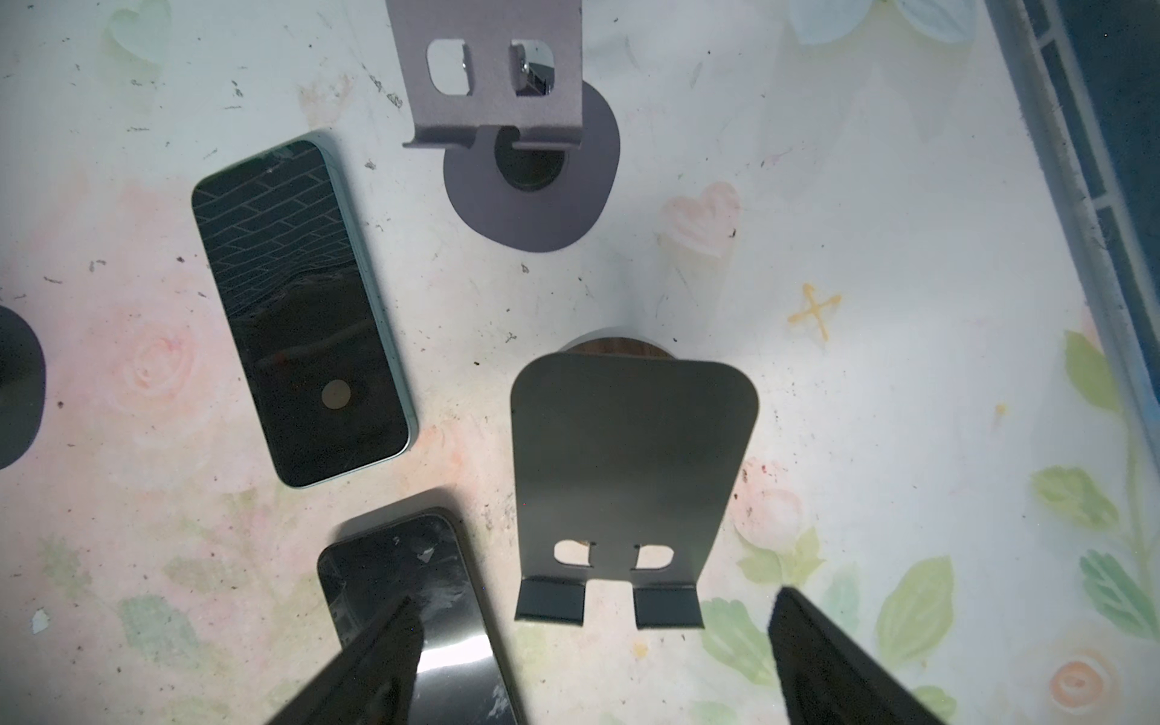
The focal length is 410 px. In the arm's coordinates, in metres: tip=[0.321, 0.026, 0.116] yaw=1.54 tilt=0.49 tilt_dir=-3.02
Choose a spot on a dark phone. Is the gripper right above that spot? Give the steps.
Dark phone: at (272, 209)
Spot straight below the gripper: (595, 540)
Gap right in the image ≈ -0.157 m
Gap up in the image ≈ 0.128 m
Image right, in the arm's axes = (cos(yaw), sin(yaw)) = (cos(1.54), sin(1.54)) = (0.031, 1.000)
Image up, in the arm's axes = (-sin(yaw), cos(yaw)) = (-1.000, 0.031)
Move = gap right · image right + gap up · image up = -0.157 · (0.031, 1.000) + 0.128 · (-1.000, 0.031) = (-0.133, -0.153) m
Goal = tip + move = (0.321, 0.026) + (-0.133, -0.153) = (0.188, -0.127) m
Length of the move = √((-0.133)² + (-0.153)²) = 0.203 m
Lined up (within 0.02 m)? 0.203 ≥ 0.02, so no
